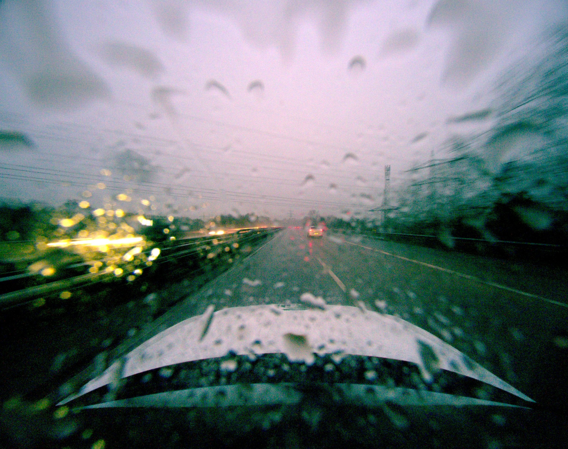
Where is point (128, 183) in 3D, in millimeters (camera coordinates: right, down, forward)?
(-2918, -722, 3892)

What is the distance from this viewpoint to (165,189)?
5.01 meters

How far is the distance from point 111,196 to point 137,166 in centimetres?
86

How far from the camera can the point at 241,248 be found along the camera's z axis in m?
13.7

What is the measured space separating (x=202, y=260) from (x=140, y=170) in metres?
4.43

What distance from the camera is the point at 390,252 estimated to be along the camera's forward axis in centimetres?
1132

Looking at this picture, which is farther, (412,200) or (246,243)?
(412,200)

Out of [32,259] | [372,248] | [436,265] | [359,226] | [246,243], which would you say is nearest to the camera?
[32,259]

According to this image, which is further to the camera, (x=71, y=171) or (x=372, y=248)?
(x=372, y=248)

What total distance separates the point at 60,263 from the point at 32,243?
54.8 ft

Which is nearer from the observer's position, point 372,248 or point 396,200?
point 372,248

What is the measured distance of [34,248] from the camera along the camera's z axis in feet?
54.7

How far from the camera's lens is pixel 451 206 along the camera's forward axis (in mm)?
22419

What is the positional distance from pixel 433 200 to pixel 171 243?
28.7 metres

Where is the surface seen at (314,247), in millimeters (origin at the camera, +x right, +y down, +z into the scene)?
(3132, 2774, 25001)

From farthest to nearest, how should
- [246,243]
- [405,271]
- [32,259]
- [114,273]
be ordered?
[246,243] > [405,271] > [114,273] > [32,259]

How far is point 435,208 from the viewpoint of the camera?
2554 cm

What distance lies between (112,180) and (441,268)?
9757 mm

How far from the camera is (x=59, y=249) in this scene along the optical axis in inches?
620

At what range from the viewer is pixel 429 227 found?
76.3 ft

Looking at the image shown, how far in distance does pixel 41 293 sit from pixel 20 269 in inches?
31.9

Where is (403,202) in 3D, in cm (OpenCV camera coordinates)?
(1460, -252, 2681)

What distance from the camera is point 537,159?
14.6 meters
